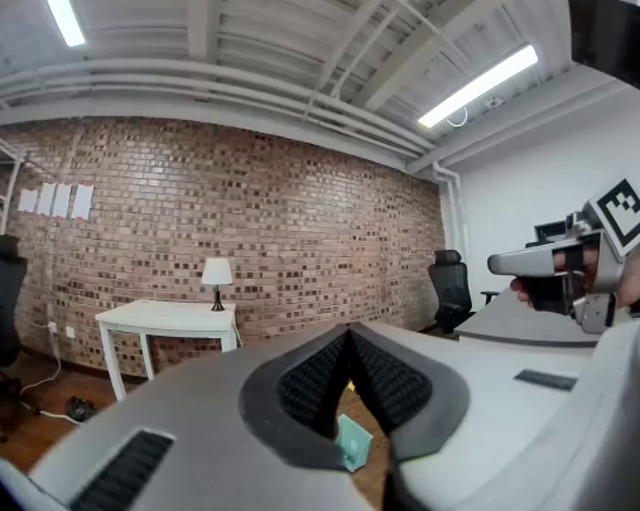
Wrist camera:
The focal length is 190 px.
Input: depth of the spot at pixel (417, 292)
Output: 2.2 metres.
Input: Estimate how far the spot at pixel (350, 396) lies from the spot at pixel (417, 292) in the physical scene.
Output: 1.5 metres.
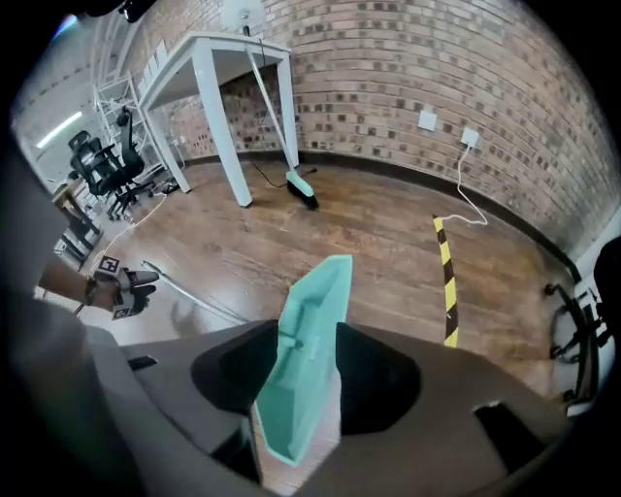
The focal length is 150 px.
Input: depth of the spot at pixel (179, 236)
Output: 0.6 metres.
Input: Estimate how far the spot at pixel (291, 216) lies from the spot at pixel (197, 304) in the physical scene.
Output: 0.4 metres.
